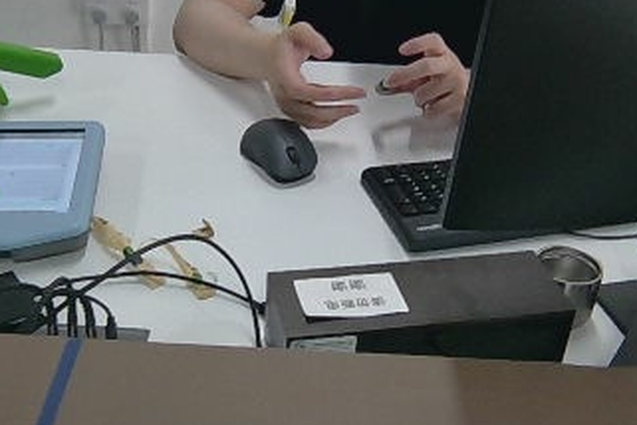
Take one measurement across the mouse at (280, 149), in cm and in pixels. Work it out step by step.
Actual size ≈ 6.3 cm
Opposite edges: (259, 170), (300, 130)
Apparent size = √((300 - 259)² + (170 - 130)²) = 57 px
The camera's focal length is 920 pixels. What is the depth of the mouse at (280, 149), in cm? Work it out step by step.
Distance from the camera = focal length · actual size / apparent size = 920 · 6.3 / 57 = 101.7 cm
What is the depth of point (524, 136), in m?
0.621
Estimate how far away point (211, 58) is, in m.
1.164
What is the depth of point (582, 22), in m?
0.573
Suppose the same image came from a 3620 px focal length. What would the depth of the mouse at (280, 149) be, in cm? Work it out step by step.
Distance from the camera = focal length · actual size / apparent size = 3620 · 6.3 / 57 = 400.1 cm
